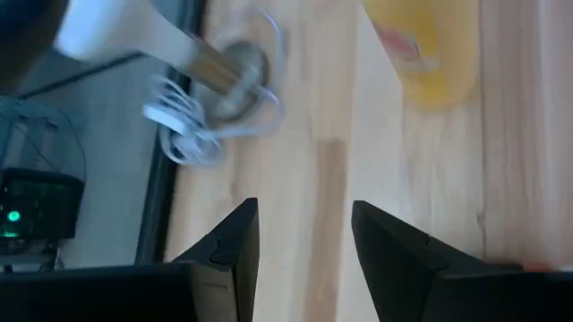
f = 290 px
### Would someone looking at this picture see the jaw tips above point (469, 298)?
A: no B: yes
B

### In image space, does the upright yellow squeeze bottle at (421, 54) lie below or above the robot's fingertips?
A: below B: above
B

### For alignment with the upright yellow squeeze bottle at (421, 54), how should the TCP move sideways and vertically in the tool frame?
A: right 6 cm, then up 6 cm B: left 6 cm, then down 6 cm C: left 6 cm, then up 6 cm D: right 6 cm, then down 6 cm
A

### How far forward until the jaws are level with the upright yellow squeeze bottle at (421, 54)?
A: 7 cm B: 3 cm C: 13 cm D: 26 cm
A

